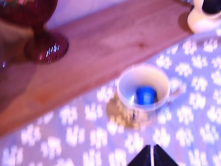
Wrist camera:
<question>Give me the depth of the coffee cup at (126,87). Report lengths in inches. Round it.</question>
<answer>Roughly 14 in.</answer>
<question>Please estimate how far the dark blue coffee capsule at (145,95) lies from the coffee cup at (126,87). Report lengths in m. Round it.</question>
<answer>Roughly 0.03 m.</answer>
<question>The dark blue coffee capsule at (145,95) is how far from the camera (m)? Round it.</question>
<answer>Roughly 0.36 m.</answer>
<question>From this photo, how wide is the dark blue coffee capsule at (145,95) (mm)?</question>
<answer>Roughly 32 mm.</answer>
